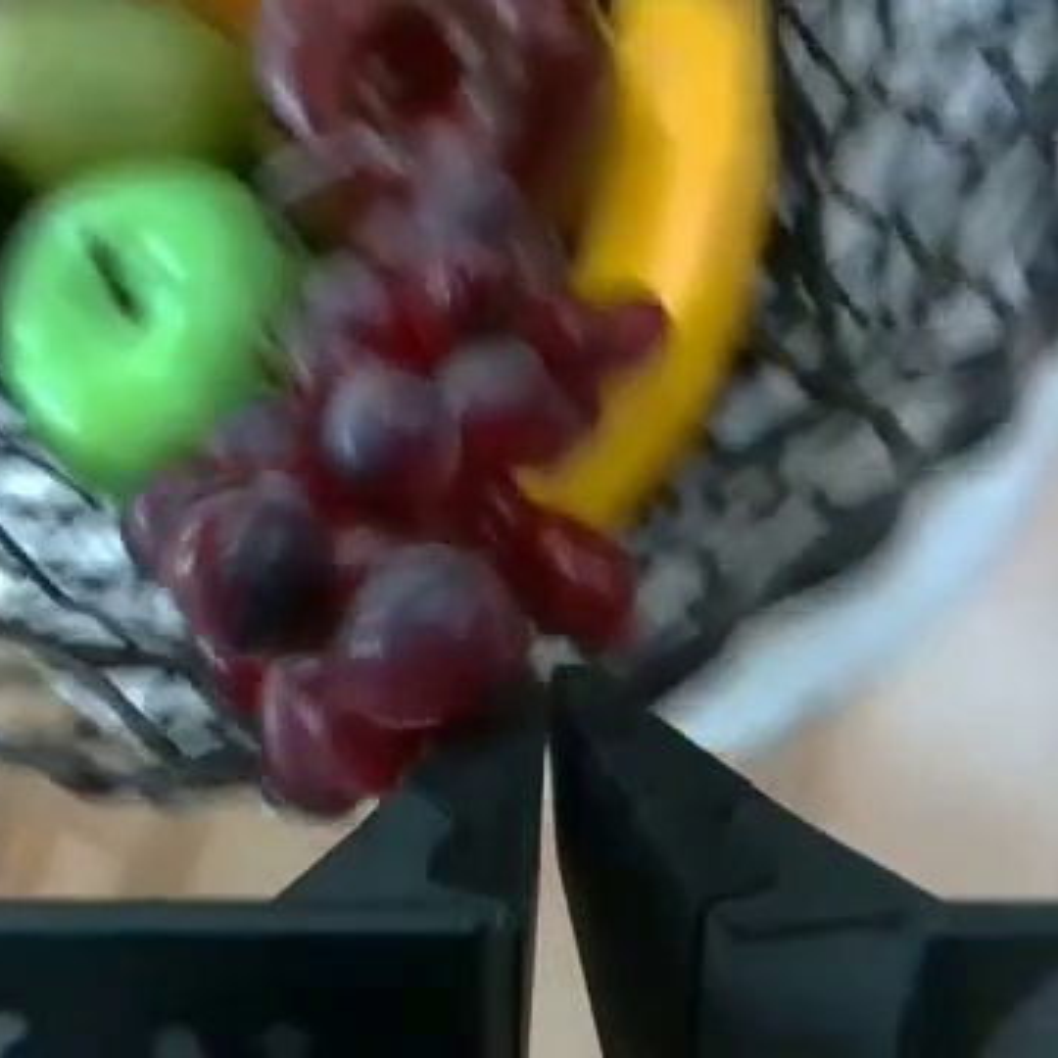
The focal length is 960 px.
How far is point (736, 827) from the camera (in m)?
0.068
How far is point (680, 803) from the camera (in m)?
0.071
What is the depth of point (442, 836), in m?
0.066
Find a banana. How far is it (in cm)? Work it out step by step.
Location: (674, 230)
Edges: (581, 244), (751, 277)
Size in the image = √((751 - 581)² + (277 - 244)²) = 173 px
Actual size ≈ 3.7 cm
Depth = focal length · actual size / size in the image = 960 · 3.7 / 173 = 20.5 cm
